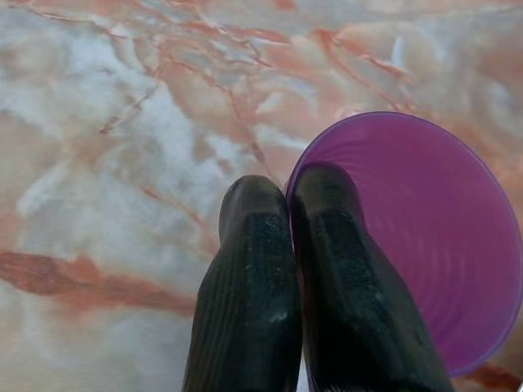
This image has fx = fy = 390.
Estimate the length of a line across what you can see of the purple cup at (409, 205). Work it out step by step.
Actual span ≈ 7.0 cm
Opposite edges: (334, 125), (515, 320)
Span in pixels = √((515 - 334)² + (320 - 125)²) = 266 px
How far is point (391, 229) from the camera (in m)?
0.141
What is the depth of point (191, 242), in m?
0.186
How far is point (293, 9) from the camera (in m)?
0.274
